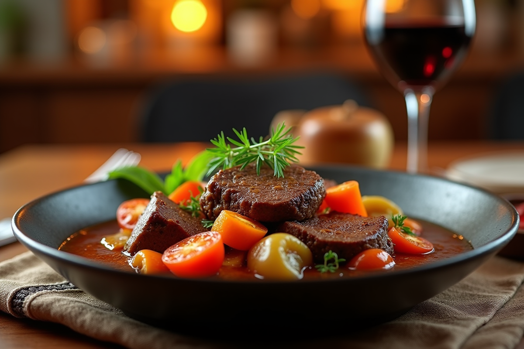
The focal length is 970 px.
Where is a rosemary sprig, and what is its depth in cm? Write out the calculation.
Location: (255, 151)
Edges: (211, 153), (303, 147)
Apparent size = sqrt((303 - 211)^2 + (153 - 147)^2) = 92 px
Physical size: about 5.2 cm
Distance from the camera = focal length * physical size / apparent size = 970 * 5.2 / 92 = 54.8 cm
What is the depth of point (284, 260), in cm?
45.8
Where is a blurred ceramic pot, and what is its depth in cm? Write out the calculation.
Location: (344, 135)
Edges: (280, 117), (393, 141)
Apparent size = sqrt((393 - 280)^2 + (141 - 117)^2) = 116 px
Physical size: about 9.1 cm
Distance from the camera = focal length * physical size / apparent size = 970 * 9.1 / 116 = 76.1 cm
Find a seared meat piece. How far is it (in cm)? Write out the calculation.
Location: (264, 194)
Edges: (202, 194), (325, 193)
Apparent size = sqrt((325 - 202)^2 + (194 - 193)^2) = 123 px
Physical size: about 6.4 cm
Distance from the camera = focal length * physical size / apparent size = 970 * 6.4 / 123 = 50.5 cm
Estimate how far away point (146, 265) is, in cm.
47.7
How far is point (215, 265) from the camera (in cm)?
46.3
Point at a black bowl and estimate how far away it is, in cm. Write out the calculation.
Location: (258, 294)
Edges: (31, 250), (515, 231)
Apparent size = sqrt((515 - 31)^2 + (250 - 231)^2) = 484 px
Physical size: about 21.6 cm
Distance from the camera = focal length * physical size / apparent size = 970 * 21.6 / 484 = 43.3 cm
